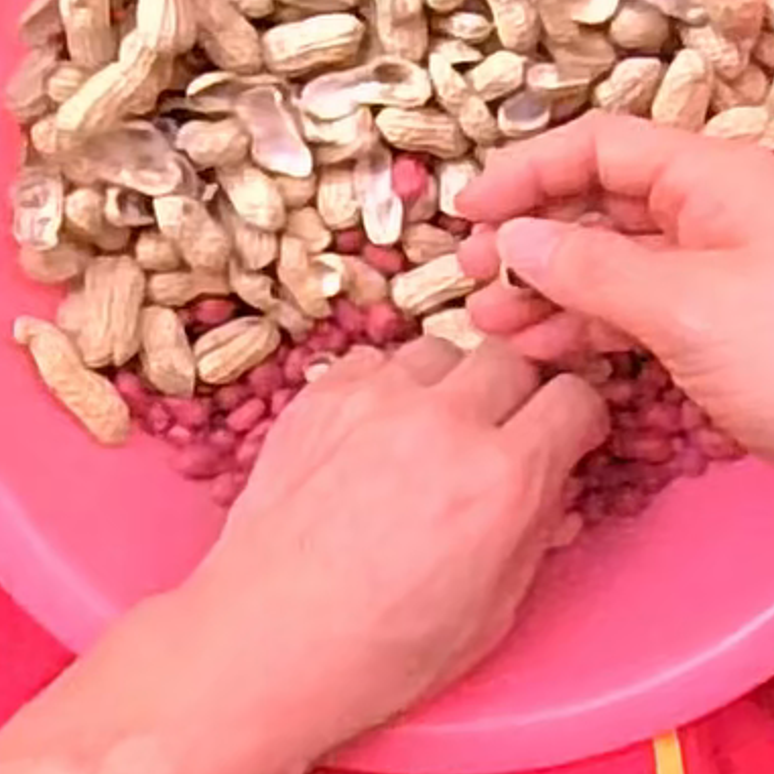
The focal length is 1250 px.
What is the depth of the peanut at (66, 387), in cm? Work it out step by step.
Edge pixels: (17, 320), (127, 437)
Physical span ≈ 4.2 cm
Apparent span = √((127 − 17)² + (437 − 320)²) = 161 px
Distance from the camera = focal length × physical span / apparent span = 1250 × 4.2 / 161 = 32.6 cm
